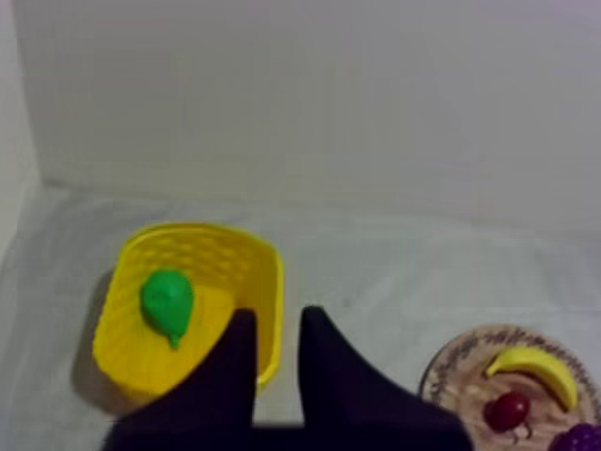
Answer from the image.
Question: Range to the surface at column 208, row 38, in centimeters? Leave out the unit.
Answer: 58.6

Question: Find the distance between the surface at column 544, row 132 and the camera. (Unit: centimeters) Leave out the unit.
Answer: 70.0

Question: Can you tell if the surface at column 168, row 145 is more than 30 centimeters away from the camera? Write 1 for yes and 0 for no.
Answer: 1

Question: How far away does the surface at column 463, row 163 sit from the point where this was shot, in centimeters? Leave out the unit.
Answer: 73.9

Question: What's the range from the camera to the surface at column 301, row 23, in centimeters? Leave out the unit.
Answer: 57.9

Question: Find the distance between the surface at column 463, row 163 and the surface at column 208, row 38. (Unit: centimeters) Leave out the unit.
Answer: 45.1

